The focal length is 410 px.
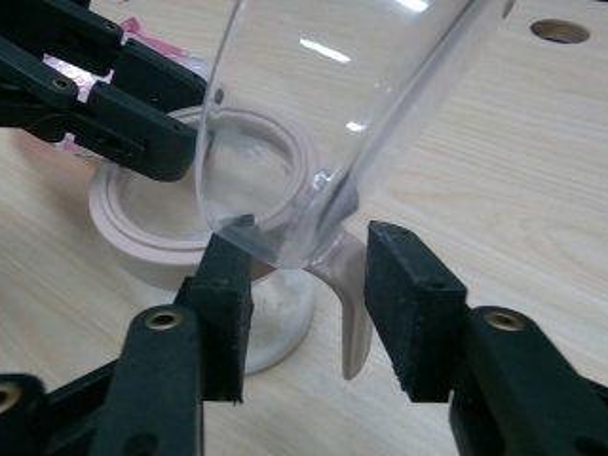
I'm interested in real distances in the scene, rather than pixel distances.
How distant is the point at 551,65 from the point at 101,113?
14.47 inches

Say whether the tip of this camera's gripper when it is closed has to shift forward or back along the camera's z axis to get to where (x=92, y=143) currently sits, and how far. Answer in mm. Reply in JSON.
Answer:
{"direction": "forward", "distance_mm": 22}

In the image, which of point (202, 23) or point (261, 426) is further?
point (202, 23)

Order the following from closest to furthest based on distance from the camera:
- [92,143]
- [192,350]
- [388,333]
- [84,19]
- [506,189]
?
[192,350], [388,333], [92,143], [84,19], [506,189]

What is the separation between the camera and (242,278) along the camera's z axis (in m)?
0.076

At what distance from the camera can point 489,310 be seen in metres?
0.075

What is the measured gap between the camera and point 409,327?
0.078 meters

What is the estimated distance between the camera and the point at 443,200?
0.844 ft

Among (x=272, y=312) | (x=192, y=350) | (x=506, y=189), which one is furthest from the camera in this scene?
(x=506, y=189)

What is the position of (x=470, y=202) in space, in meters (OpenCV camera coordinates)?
(0.100, -0.015, 0.257)

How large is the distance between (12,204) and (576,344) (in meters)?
0.329

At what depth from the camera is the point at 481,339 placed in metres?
0.067

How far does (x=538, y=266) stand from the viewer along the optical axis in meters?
0.227

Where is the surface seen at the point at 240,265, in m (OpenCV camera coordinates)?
(-0.013, 0.007, 0.081)

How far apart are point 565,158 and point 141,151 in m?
0.270

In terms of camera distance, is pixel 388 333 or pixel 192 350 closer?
pixel 192 350

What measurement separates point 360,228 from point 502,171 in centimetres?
10.6

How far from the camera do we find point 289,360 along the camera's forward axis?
0.192 meters

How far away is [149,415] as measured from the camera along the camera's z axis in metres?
0.049

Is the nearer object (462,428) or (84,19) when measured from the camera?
(462,428)

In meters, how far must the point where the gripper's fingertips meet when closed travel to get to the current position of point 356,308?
0.019

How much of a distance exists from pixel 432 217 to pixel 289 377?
0.127 metres

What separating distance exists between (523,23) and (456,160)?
8.88 inches

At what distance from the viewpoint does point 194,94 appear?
16.7cm

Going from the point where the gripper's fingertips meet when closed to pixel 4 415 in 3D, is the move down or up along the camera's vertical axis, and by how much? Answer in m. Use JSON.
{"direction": "down", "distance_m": 0.016}

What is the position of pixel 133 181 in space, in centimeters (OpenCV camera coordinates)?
(-7.4, -2.0, 17.4)

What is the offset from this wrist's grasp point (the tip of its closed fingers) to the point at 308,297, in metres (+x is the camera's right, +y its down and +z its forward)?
(0.001, 0.027, 0.099)
